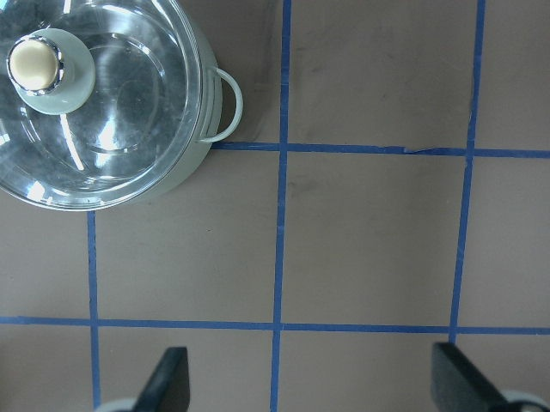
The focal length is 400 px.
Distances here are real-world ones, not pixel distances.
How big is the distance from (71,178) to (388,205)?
36.6 cm

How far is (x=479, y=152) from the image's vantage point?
0.502 metres

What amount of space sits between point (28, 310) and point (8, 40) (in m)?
0.338

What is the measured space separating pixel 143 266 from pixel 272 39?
330mm

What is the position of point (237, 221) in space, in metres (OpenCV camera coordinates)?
(-0.055, 0.024, 0.511)

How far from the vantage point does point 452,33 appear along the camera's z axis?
1.582 ft

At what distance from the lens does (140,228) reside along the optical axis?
51.1 cm

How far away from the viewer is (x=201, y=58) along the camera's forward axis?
1.189 feet

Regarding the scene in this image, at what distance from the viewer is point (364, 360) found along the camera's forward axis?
1.764 feet

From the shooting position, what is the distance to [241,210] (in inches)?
20.04

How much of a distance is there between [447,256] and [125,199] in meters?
0.399

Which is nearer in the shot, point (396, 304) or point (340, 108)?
point (340, 108)

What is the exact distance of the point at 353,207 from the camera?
51.0 centimetres

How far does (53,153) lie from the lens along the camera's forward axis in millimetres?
411

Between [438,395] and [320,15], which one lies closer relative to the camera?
[438,395]

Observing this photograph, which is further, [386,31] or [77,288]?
[77,288]

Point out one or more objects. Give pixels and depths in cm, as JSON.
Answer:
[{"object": "lid", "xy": [104, 119], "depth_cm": 39.9}]

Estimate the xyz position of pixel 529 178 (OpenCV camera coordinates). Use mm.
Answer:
(320, -31, 507)
